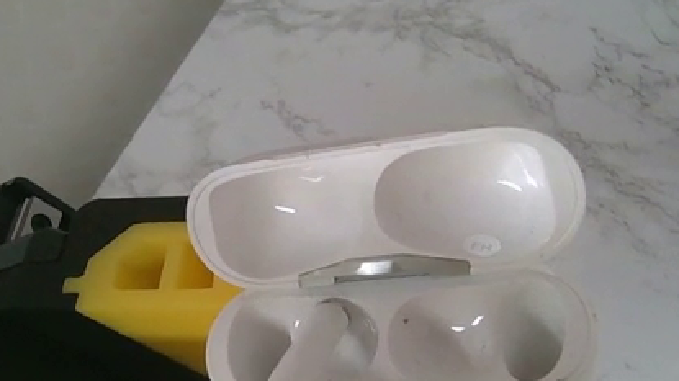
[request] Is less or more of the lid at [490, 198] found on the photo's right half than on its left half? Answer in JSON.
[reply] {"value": "more"}
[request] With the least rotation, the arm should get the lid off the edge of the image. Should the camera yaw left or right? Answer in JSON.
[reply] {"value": "left"}
